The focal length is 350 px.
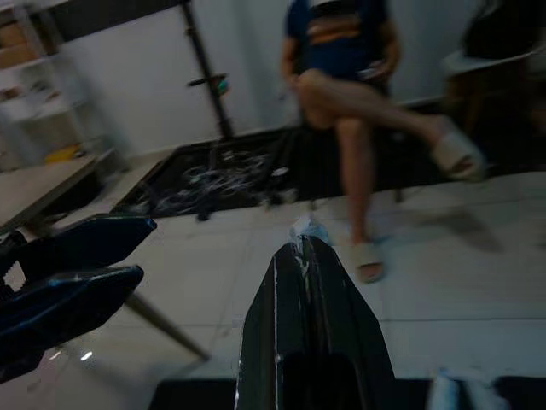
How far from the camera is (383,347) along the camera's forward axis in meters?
0.07

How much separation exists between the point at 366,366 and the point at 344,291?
1.9 cm

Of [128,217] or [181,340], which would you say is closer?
[128,217]

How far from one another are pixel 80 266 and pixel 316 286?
0.545 ft

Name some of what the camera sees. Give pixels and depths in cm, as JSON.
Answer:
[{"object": "small whitish scrap", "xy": [308, 228], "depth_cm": 11.9}]

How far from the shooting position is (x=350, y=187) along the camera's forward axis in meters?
1.13

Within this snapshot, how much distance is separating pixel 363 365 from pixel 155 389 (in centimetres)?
112.9

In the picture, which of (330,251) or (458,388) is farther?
(458,388)

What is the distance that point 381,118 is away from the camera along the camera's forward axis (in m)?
1.04

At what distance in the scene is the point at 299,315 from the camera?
75 mm

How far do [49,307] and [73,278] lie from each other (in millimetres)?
14

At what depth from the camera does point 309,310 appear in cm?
8.0

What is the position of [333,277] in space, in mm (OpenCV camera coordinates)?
(15, 19, 85)

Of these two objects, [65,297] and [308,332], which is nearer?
[308,332]

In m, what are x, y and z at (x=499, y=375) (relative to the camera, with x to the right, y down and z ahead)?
(0.515, 0.400, 0.798)

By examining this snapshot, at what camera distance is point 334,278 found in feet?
0.28

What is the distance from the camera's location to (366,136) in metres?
1.06

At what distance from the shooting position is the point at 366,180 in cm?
111.0
